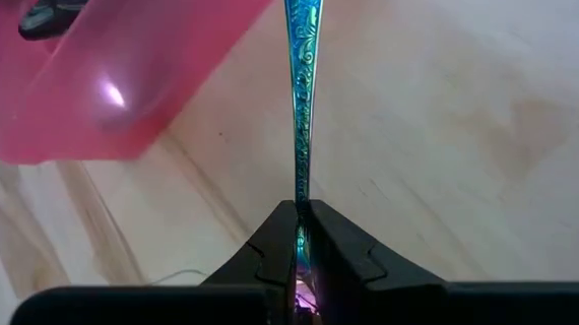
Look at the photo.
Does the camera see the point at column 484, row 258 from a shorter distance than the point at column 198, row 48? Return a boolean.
True
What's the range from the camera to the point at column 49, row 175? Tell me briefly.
Approximately 195 millimetres.
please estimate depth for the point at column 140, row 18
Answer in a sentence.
It's about 111 millimetres away.
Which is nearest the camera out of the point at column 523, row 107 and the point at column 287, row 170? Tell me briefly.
Going with the point at column 523, row 107.
